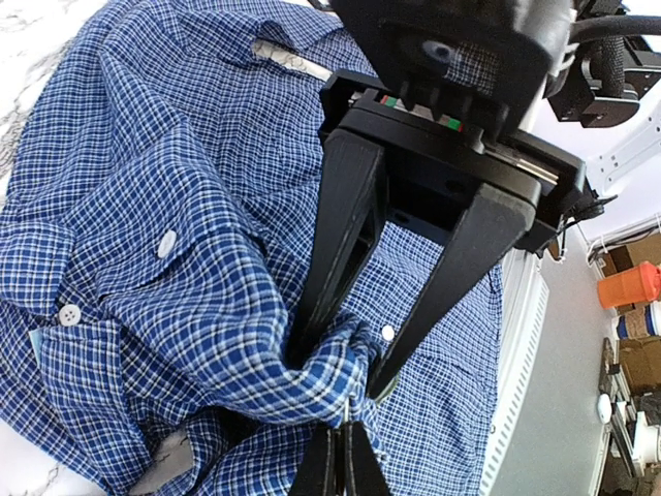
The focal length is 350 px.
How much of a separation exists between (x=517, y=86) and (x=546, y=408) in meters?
0.501

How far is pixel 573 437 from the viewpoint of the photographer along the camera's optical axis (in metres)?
0.437

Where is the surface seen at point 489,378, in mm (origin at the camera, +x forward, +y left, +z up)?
(338, -164, -134)

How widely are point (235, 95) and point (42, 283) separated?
218mm

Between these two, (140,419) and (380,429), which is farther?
(380,429)

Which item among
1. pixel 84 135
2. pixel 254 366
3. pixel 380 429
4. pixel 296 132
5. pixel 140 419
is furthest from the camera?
pixel 296 132

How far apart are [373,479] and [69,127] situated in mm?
270

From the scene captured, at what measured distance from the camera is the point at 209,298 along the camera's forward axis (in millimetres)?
130

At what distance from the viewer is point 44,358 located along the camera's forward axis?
0.129 metres

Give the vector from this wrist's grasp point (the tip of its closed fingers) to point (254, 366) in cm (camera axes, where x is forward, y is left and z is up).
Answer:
(0.7, 2.6, 1.9)

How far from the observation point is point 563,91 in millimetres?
155

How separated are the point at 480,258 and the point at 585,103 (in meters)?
0.128

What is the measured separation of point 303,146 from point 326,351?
234 mm

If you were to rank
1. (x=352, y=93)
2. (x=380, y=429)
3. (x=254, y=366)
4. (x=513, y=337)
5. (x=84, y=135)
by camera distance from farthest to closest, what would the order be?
1. (x=513, y=337)
2. (x=380, y=429)
3. (x=84, y=135)
4. (x=352, y=93)
5. (x=254, y=366)

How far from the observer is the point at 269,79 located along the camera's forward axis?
0.301 meters

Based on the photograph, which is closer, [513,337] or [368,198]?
[368,198]

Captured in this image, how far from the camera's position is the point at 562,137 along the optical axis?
60.5cm

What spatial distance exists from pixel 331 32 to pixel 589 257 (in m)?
0.743

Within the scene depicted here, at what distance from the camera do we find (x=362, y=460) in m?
0.070

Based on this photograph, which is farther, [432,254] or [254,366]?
[432,254]

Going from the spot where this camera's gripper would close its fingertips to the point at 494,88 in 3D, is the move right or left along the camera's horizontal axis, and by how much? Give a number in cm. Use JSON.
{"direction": "right", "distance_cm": 3.3}

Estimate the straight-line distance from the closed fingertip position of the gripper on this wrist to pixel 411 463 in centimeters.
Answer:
21.0

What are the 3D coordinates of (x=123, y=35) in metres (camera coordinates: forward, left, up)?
(0.203, 0.170, 0.174)

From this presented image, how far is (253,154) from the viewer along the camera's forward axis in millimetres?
267

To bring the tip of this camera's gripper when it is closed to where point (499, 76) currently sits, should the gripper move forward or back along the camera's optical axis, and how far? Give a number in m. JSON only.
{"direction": "back", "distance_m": 0.032}

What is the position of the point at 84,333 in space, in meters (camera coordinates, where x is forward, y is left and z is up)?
(0.137, 0.124, -0.038)

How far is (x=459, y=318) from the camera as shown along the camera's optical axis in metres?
0.331
